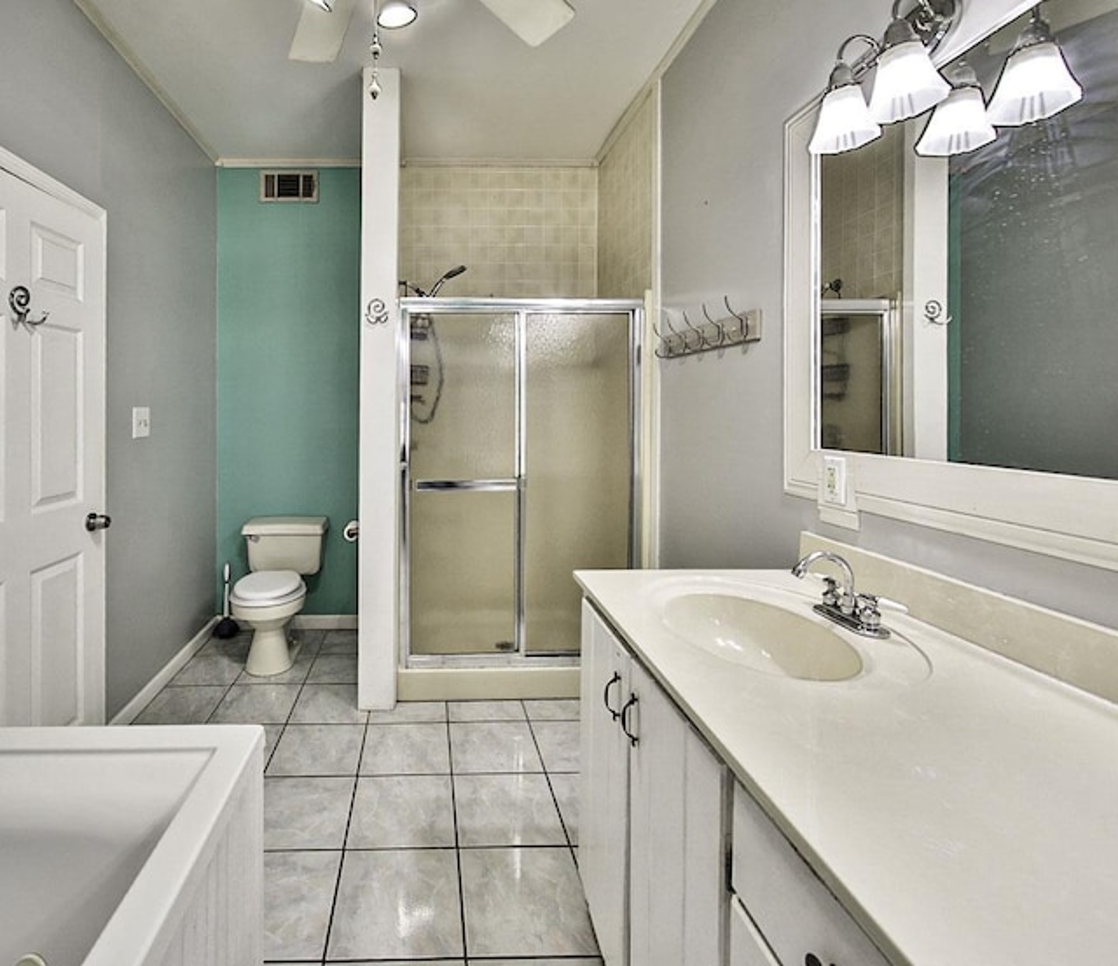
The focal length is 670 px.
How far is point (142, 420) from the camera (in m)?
2.848
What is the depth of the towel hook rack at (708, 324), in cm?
233.0
